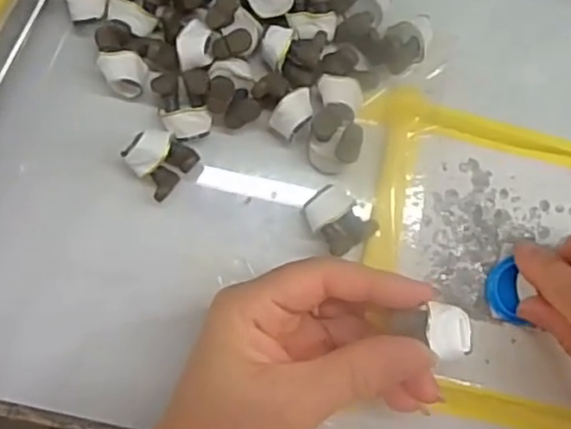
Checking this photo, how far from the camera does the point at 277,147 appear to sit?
0.315m

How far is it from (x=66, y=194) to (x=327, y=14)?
0.450ft

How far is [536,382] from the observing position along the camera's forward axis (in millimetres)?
307

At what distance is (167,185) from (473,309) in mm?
146

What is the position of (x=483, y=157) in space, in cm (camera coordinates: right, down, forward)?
(9.0, -2.6, 31.4)

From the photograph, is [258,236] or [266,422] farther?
[258,236]

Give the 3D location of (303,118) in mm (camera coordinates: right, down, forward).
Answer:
(8, -41, 293)

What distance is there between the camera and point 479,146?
0.314 meters

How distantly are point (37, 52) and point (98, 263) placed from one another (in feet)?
0.310

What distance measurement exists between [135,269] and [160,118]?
67 mm

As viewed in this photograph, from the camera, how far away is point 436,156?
12.32 inches

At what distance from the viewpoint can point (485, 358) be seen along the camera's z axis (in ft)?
1.004

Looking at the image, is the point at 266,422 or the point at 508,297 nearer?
the point at 266,422

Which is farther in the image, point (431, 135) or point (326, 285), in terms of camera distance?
point (431, 135)

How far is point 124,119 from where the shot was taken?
303 mm

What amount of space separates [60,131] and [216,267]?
8.9cm

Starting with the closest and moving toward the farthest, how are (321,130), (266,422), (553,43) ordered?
(266,422), (321,130), (553,43)

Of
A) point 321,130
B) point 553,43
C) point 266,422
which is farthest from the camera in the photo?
point 553,43

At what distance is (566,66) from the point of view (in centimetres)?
32.4

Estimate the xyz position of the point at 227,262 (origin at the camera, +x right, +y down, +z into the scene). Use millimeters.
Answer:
(-26, 21, 307)

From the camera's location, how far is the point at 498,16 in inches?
12.73

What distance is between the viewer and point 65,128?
296 mm

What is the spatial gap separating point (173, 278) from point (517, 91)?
0.181 m
